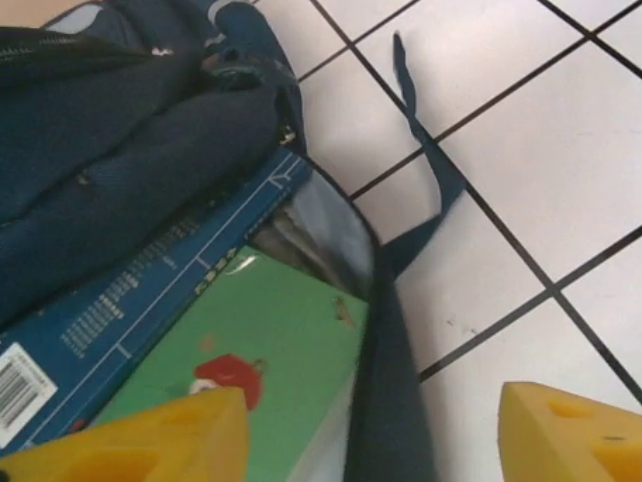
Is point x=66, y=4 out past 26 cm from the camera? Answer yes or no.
Yes.

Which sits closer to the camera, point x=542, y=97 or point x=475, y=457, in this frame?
Point x=475, y=457.

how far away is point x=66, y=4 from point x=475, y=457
48.0 cm.

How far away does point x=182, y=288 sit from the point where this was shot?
25.3 cm.

